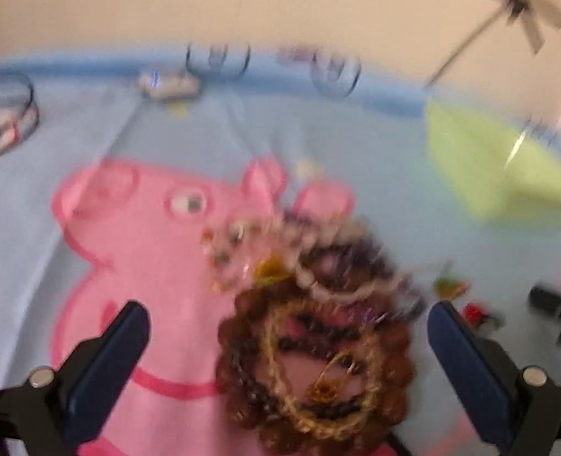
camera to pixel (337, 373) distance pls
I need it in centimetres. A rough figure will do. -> 14
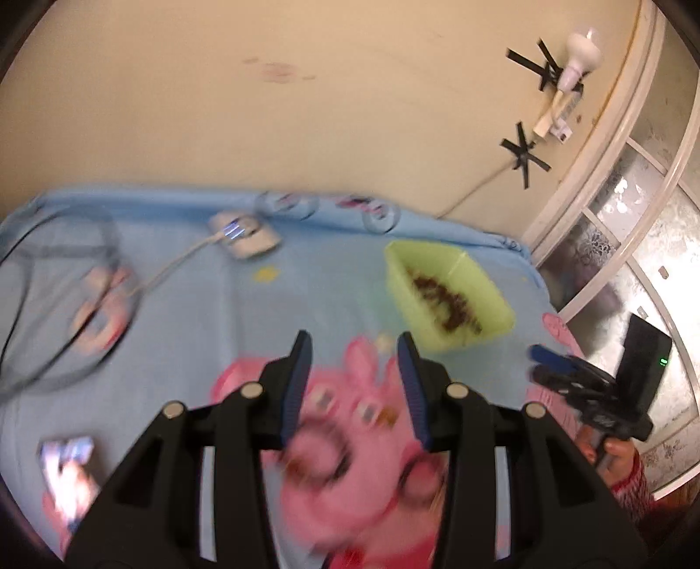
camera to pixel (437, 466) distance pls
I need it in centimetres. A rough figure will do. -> 22
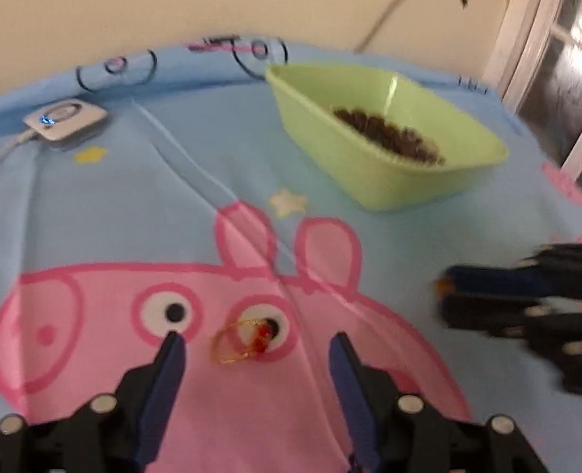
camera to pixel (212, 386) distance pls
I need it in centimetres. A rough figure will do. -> 13
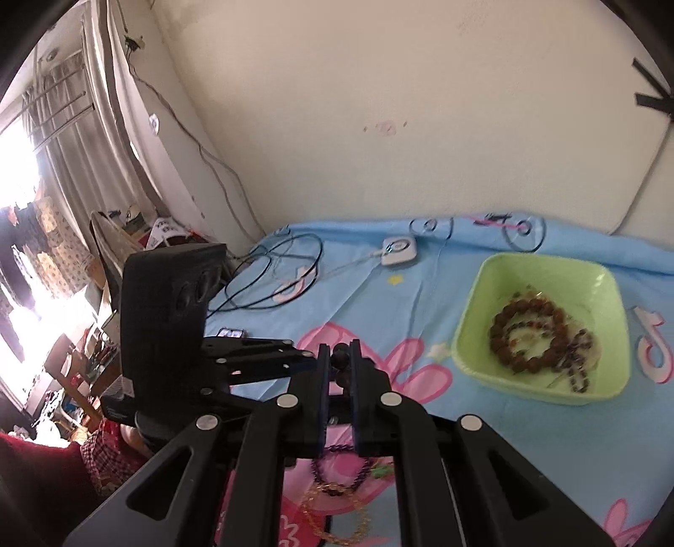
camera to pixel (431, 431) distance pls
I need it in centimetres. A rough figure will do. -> 6
